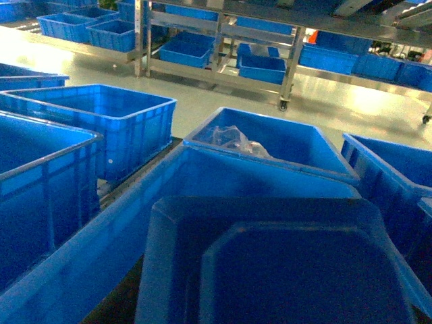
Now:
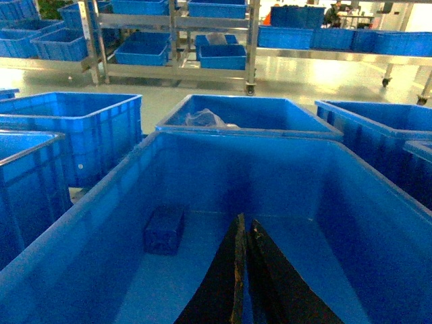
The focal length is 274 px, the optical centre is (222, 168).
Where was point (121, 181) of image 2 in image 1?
[144, 193]
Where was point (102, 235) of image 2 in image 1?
[120, 241]
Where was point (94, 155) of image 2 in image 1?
[124, 153]
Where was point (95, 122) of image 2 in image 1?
[130, 123]
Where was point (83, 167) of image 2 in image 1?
[112, 162]
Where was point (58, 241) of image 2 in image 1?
[85, 246]
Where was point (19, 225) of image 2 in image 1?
[51, 212]
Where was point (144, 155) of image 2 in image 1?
[169, 169]
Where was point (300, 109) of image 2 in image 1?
[325, 141]
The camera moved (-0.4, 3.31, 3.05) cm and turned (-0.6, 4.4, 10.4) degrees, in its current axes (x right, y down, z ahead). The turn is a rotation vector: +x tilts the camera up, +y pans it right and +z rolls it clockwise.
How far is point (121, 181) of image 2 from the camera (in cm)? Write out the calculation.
In image 1: (144, 193)
Lens distortion: small
With the camera's turn undone = (144, 193) rotated by (0.6, -4.4, -10.4) degrees = (127, 207)
Disparity in y = 207 - 181 = 26 px
Pixels from centre = 207 - 168 = 39 px
Depth = (focal length * move down - pixels from centre * move ahead) / disparity = (274 * 3.31 - 39 * 3.05) / 26 = (906.94 - 118.95) / 26 = 787.99 / 26 = 30.3 cm
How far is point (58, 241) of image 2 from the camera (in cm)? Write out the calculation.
In image 1: (85, 246)
Lens distortion: small
With the camera's turn undone = (85, 246) rotated by (0.6, -4.4, -10.4) degrees = (75, 272)
Disparity in y = 272 - 241 = 31 px
Pixels from centre = 272 - 168 = 104 px
Depth = (focal length * move down - pixels from centre * move ahead) / disparity = (274 * 3.31 - 104 * 3.05) / 31 = (906.94 - 317.2) / 31 = 589.74 / 31 = 19.0 cm
